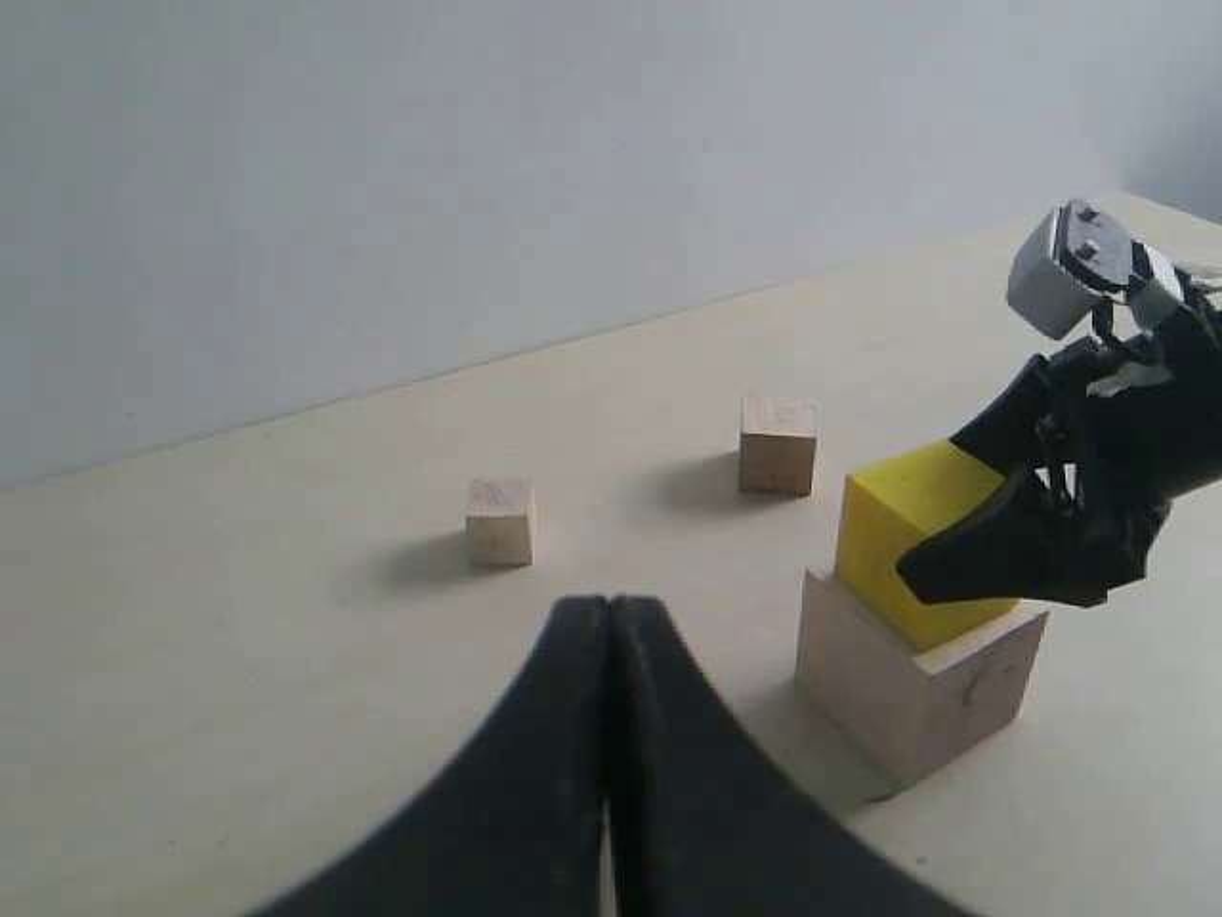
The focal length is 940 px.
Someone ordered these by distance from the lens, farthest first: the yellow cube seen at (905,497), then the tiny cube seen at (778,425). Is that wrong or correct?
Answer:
Wrong
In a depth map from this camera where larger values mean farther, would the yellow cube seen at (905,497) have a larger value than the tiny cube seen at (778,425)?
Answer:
No
